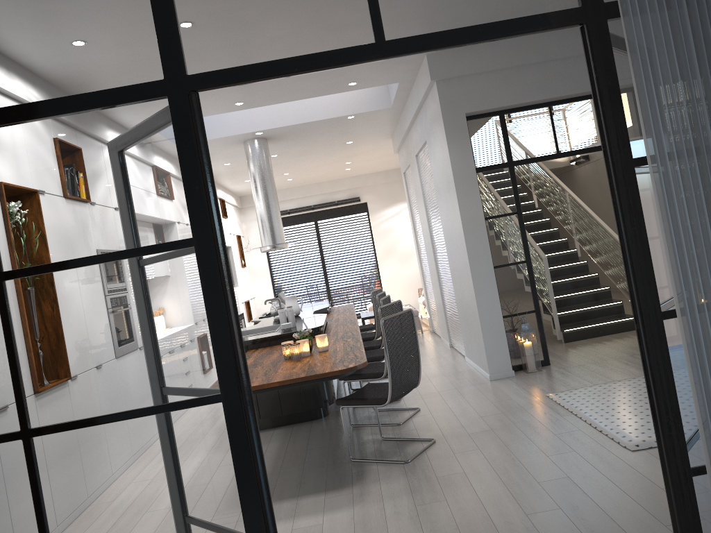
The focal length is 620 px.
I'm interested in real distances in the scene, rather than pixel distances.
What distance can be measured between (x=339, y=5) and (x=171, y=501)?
1706mm

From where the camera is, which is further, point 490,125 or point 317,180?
point 317,180

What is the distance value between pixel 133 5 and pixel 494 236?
4.96 metres

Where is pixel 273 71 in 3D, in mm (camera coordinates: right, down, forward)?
(-266, -582, 2004)

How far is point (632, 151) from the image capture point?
2.04m

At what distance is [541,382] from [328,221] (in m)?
9.67

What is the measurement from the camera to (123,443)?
1.99 meters

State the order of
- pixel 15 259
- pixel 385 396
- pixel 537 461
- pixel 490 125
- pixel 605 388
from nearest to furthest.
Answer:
pixel 15 259 < pixel 537 461 < pixel 385 396 < pixel 605 388 < pixel 490 125

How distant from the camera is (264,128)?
8.18 m

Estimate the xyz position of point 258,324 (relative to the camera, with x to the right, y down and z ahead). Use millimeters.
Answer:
(-1150, 880, 7311)

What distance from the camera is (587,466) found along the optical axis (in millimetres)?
3650

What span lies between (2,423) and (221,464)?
0.71m

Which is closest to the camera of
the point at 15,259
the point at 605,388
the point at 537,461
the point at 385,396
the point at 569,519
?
the point at 15,259

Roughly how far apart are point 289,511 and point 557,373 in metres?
3.26

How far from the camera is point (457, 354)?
7.87m

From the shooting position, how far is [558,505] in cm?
322

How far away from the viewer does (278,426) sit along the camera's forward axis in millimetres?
5876

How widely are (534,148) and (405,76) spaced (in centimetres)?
164

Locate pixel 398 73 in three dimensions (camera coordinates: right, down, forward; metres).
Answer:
(0.46, -1.92, 6.70)

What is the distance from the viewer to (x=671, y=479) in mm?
2013

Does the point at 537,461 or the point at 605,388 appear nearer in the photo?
the point at 537,461

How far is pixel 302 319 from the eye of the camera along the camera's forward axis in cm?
689
